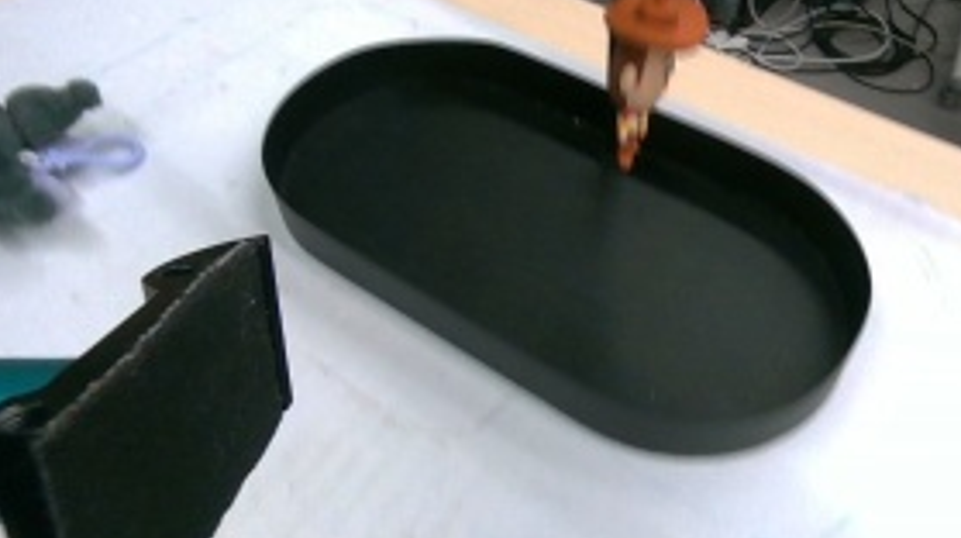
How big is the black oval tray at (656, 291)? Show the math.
Actual size ≈ 29.5 cm
Edge pixels: (286, 97), (834, 372)
Apparent size = √((834 − 286)² + (372 − 97)²) = 613 px
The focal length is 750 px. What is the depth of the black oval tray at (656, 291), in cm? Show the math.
Distance = focal length × actual size ÷ apparent size = 750 × 29.5 ÷ 613 = 36.1 cm
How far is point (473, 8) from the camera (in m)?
0.528
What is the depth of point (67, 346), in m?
0.316
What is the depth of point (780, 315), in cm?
33.0
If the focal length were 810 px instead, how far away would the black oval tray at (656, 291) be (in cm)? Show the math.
Distance = focal length × actual size ÷ apparent size = 810 × 29.5 ÷ 613 = 39.0 cm
